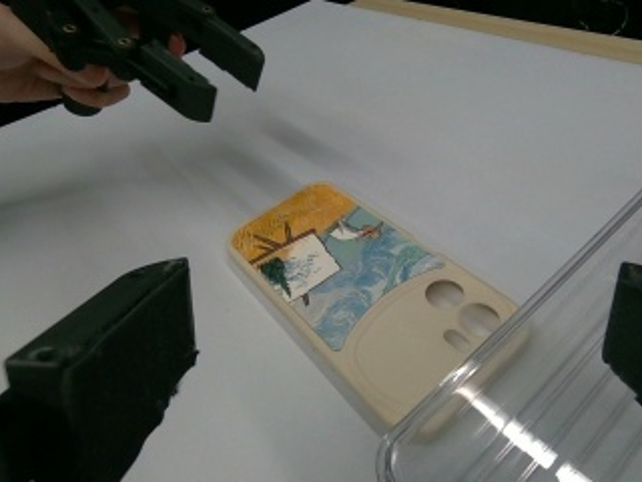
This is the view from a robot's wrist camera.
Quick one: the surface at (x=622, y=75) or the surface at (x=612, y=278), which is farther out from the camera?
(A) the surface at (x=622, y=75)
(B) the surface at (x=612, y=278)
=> A
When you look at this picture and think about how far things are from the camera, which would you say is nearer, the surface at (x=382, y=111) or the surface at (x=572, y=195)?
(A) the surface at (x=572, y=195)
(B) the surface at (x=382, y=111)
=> A
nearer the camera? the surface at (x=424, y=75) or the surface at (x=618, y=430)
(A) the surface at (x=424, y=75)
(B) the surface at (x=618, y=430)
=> B
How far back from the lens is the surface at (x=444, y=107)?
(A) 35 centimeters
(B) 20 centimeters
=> A
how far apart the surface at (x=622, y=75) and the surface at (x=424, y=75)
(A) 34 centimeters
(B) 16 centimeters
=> B
